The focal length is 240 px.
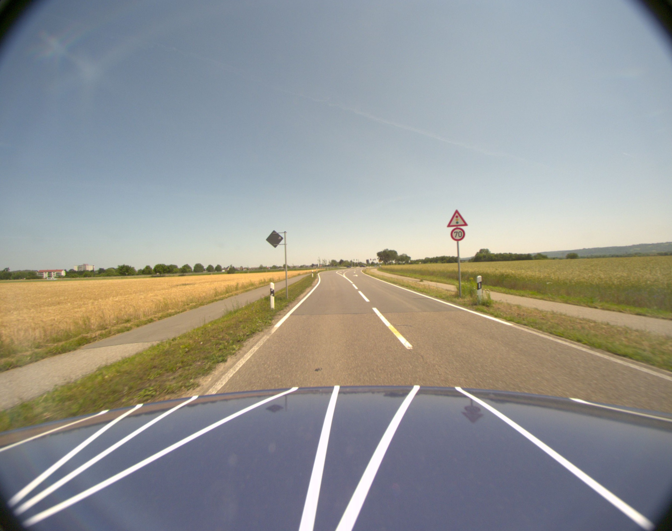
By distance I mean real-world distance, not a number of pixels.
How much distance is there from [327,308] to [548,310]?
8.89 m

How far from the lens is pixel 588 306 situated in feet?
32.0

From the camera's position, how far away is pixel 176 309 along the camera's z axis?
1356 centimetres

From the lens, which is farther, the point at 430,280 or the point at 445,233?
the point at 430,280

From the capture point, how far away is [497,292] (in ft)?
47.7

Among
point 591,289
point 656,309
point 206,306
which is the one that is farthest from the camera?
point 206,306

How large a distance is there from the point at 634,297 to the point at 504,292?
5.47 m

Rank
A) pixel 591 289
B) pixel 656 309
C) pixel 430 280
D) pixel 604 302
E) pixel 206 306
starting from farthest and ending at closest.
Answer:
pixel 430 280
pixel 206 306
pixel 591 289
pixel 604 302
pixel 656 309

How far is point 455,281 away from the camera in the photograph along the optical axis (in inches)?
859

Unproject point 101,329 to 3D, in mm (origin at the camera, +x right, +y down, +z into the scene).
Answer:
(-8970, 2318, 8990)

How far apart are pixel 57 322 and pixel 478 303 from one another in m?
14.6

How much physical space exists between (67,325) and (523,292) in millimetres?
21304

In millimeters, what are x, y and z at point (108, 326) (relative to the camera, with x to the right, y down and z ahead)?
(-9143, 2306, 9419)

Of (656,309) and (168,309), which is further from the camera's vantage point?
(168,309)

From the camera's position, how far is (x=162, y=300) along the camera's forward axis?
43.4ft

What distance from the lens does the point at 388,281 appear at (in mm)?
23218

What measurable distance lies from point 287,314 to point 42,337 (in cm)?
774

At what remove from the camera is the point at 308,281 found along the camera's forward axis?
23.9m

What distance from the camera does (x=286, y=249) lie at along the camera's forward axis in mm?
10848

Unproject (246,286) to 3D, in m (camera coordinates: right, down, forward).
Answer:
(-9.75, 2.02, 25.40)

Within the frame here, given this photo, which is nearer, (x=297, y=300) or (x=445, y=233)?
(x=445, y=233)

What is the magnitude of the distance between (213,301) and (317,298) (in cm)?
835

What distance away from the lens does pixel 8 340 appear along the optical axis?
21.9ft
